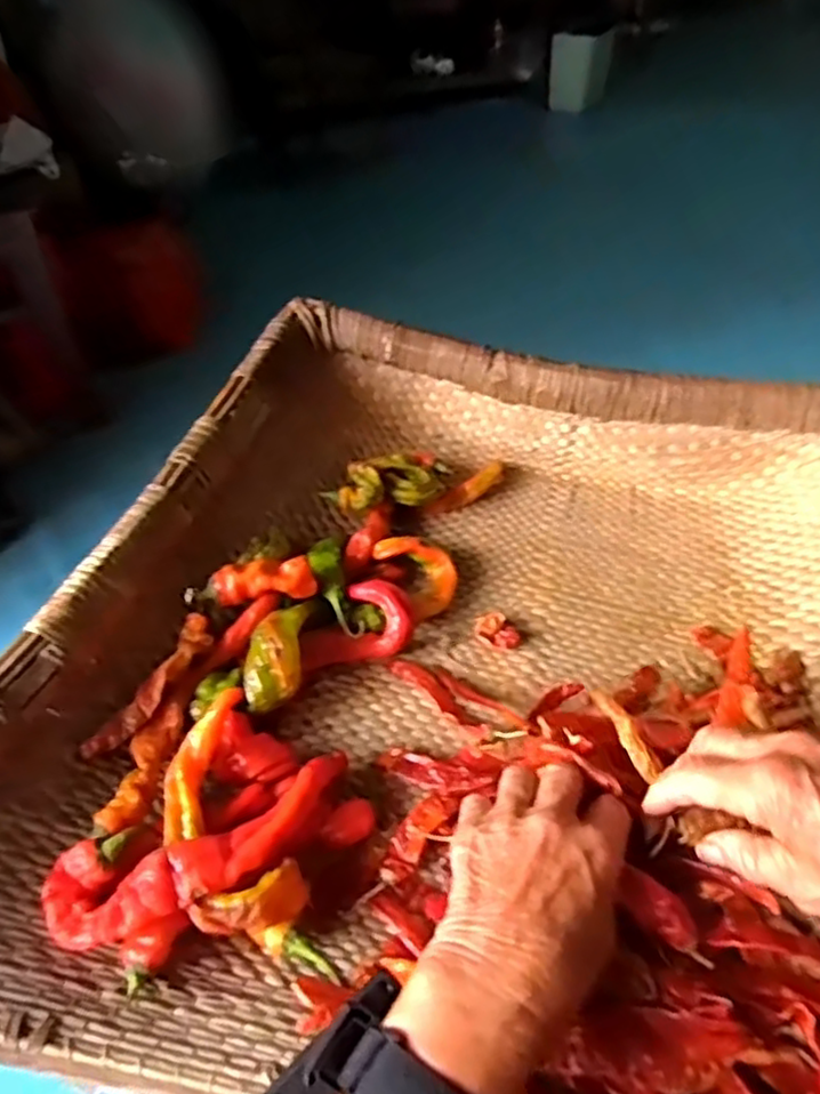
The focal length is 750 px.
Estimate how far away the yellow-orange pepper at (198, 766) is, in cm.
44.1
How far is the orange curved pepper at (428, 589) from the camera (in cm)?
60.8
